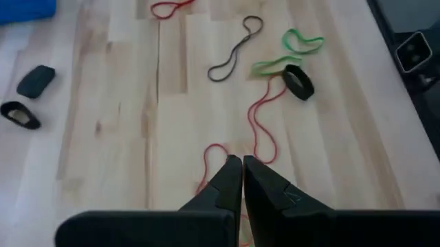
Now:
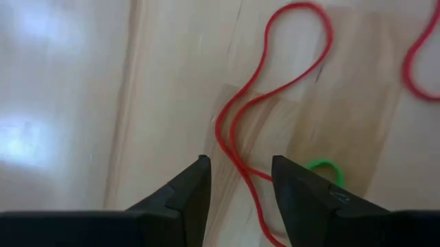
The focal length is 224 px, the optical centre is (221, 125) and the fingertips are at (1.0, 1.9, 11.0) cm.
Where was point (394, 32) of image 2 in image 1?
[247, 144]
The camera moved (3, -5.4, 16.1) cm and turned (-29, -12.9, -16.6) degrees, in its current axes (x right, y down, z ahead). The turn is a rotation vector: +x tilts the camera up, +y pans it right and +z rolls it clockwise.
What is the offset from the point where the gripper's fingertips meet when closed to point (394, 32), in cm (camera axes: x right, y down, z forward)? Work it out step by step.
Match in image 1: (247, 144)
Lens distortion: small
With the camera's turn undone = (247, 144) rotated by (29, 12.9, 16.6) degrees = (316, 40)
Parallax in x = 316 − 394 = -78 px
Pixels from centre = 316 − 221 = 95 px
Depth = (focal length × move right − pixels from centre × move ahead) / parallax = (224 × 3 − 95 × 16.1) / (-78) = (672 − 1529.5) / (-78) = -857.5 / (-78) = 11.0 cm
Right of the camera ≈ 8.6 cm
Down from the camera ≈ -4.7 cm
Offset = (right, down, depth) − fingertips = (8.6, -4.7, 11.0) − (1.0, 1.9, 11.0) = (7.6, -6.6, 0.0) cm
Is that point where the fingertips would close? no
